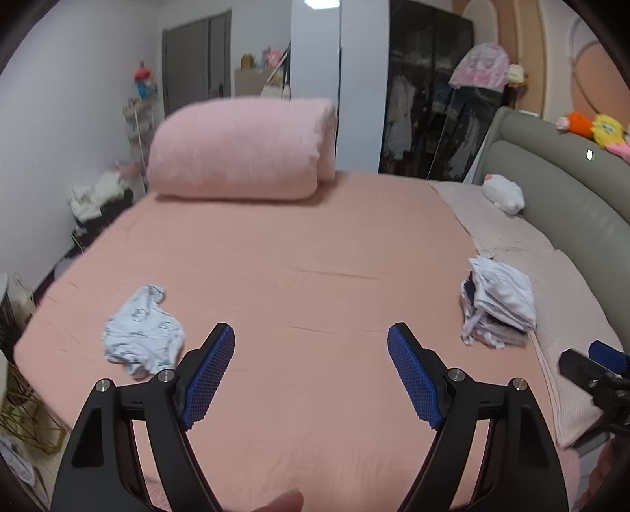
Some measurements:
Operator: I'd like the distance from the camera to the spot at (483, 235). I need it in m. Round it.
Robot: 0.74m
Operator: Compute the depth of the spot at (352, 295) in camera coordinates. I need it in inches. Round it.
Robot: 21in
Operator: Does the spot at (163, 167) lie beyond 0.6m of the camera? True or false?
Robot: True
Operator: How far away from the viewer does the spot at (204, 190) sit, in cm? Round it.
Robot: 88cm
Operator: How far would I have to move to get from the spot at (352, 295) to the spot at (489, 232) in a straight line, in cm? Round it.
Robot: 66cm
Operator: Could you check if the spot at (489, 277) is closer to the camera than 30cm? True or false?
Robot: False
